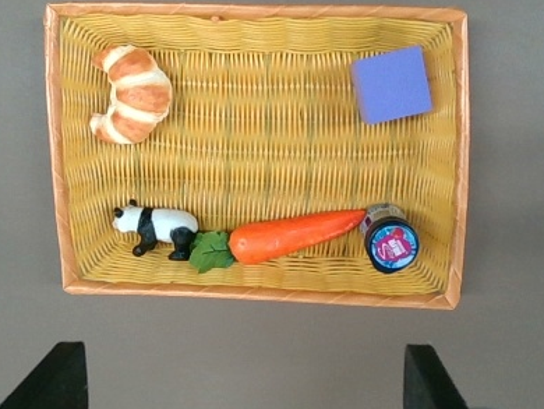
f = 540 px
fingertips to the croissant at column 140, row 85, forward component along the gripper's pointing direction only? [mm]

370 mm.

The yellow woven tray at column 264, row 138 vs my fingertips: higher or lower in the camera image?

Higher.

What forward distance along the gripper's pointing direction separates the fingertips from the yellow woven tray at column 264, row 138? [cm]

41.4 cm.

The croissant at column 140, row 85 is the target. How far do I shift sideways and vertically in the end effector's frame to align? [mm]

Left by 125 mm and up by 114 mm.

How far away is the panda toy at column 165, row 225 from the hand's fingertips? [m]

0.406 m.

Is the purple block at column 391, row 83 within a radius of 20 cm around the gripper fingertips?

Nope.

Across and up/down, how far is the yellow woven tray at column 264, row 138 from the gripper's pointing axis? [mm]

Left by 6 mm and up by 61 mm.

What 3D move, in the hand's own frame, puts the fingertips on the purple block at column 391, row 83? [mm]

Right by 112 mm, up by 114 mm and forward by 342 mm.

